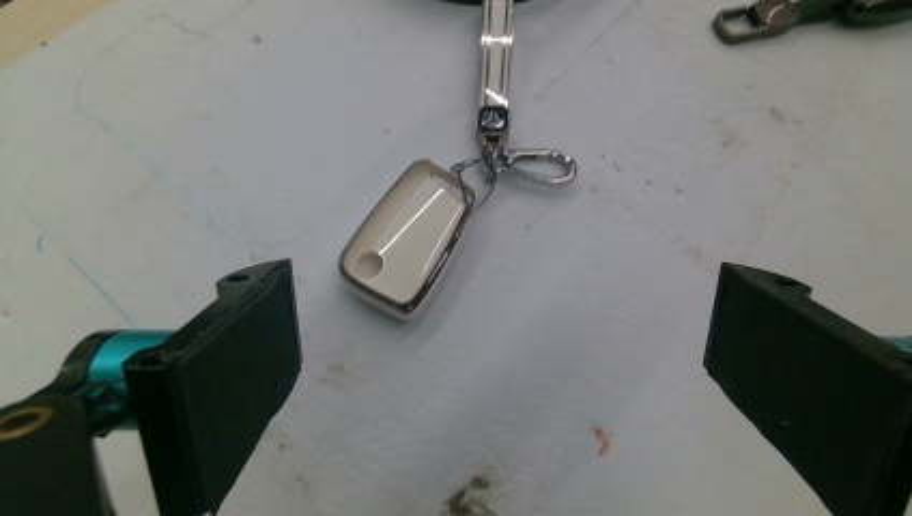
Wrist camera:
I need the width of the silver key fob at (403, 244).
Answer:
approximately 3.8 centimeters
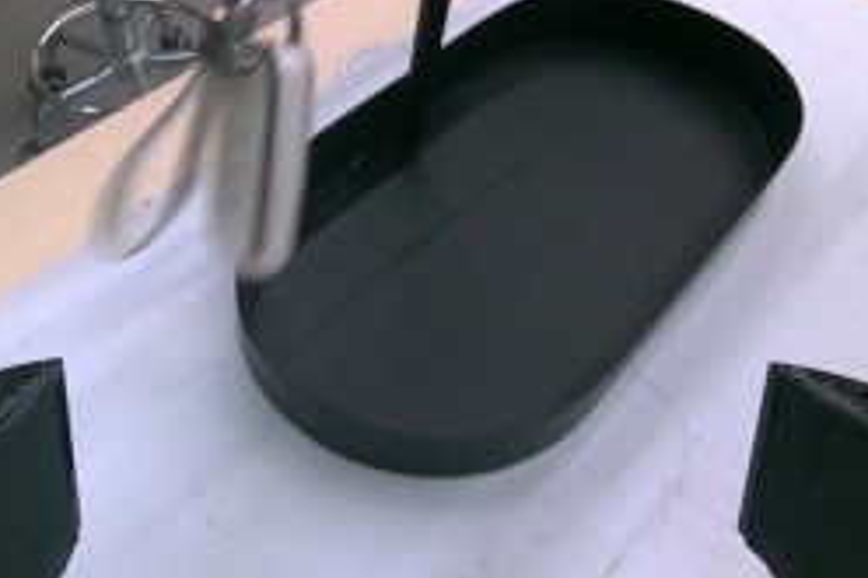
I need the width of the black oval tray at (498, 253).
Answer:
approximately 15.4 centimeters
